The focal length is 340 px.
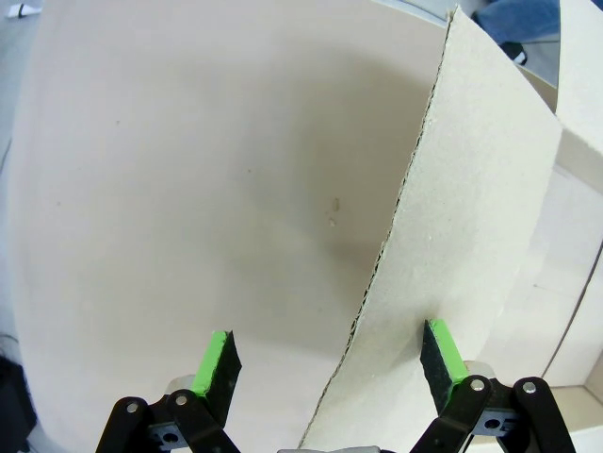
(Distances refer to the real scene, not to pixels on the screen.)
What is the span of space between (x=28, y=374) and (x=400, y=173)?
0.481 m

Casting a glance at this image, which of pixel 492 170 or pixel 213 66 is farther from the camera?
pixel 213 66

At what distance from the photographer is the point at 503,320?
30.1 cm

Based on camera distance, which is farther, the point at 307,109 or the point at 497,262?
the point at 307,109

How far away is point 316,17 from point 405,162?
0.447 feet

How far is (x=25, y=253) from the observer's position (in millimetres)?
266

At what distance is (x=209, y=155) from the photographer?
0.254m

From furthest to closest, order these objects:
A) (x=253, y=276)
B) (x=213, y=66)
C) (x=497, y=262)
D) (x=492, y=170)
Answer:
(x=253, y=276), (x=213, y=66), (x=497, y=262), (x=492, y=170)

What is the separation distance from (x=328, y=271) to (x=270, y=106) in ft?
0.459

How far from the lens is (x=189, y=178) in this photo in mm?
258

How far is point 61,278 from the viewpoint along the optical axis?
0.899 ft

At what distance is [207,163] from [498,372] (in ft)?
1.209

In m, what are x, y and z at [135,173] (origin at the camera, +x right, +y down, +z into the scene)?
(-0.136, -0.048, 0.254)

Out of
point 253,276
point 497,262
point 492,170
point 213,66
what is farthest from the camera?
point 253,276

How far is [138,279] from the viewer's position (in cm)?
27.7

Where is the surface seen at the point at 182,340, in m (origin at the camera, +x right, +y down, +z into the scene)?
(-0.110, 0.100, 0.292)

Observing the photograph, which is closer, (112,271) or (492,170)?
(492,170)

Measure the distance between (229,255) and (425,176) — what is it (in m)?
0.194

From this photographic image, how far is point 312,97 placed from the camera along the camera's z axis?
0.247 m

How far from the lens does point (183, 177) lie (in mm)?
257

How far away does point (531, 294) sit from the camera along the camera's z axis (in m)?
0.297

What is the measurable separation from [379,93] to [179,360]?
0.971ft

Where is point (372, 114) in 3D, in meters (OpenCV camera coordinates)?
(0.055, -0.091, 0.252)
